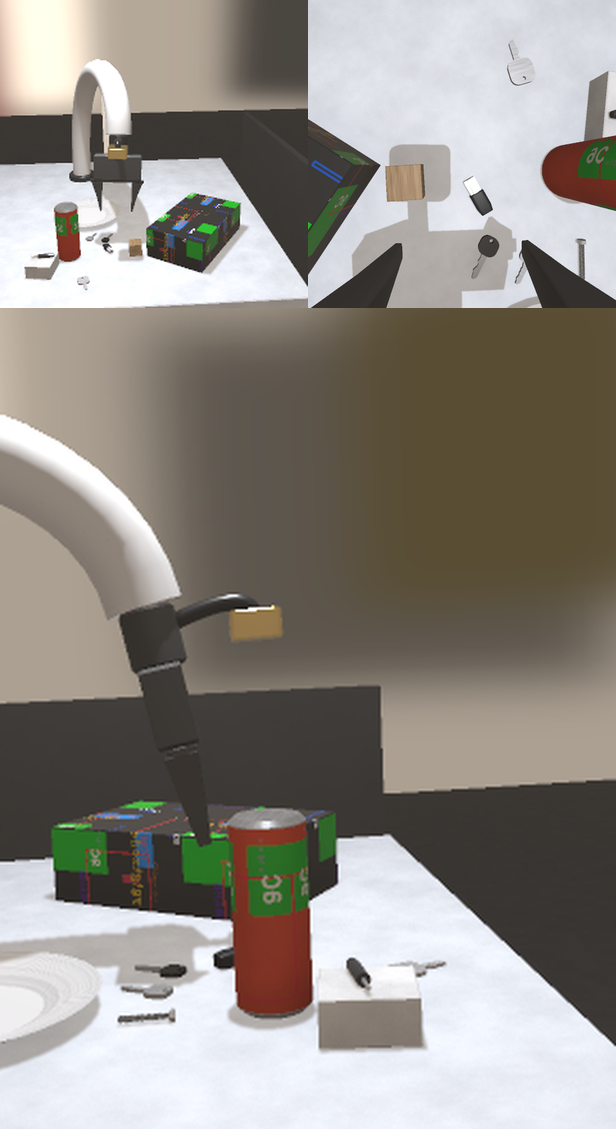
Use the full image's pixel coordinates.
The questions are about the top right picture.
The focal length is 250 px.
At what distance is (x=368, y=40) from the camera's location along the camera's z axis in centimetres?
24.9

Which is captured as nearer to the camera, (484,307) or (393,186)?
(393,186)

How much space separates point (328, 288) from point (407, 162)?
0.455ft

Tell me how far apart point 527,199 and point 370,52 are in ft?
0.705

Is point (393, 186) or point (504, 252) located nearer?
point (393, 186)

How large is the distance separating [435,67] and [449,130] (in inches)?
2.58

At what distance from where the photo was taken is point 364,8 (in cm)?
25.0

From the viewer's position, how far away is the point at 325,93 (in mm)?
243

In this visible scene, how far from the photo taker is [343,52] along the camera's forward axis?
0.808 ft

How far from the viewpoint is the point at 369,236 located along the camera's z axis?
239 millimetres

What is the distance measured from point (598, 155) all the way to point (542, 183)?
96 millimetres

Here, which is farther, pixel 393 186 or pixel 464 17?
pixel 464 17

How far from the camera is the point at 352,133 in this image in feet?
0.798

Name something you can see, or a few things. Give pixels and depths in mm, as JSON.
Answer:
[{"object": "can", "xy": [611, 172], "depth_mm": 148}, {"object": "block", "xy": [404, 182], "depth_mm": 215}, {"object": "key", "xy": [485, 252], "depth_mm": 243}, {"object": "plug", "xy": [478, 196], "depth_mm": 236}, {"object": "bolt", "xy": [581, 257], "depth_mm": 248}]

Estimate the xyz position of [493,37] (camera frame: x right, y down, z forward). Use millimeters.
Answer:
(32, -120, 258)

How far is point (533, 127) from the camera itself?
0.842 feet

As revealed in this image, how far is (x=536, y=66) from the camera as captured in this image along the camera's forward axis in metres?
0.260

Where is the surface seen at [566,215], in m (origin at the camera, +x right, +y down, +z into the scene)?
(0.106, 0.062, 0.255)
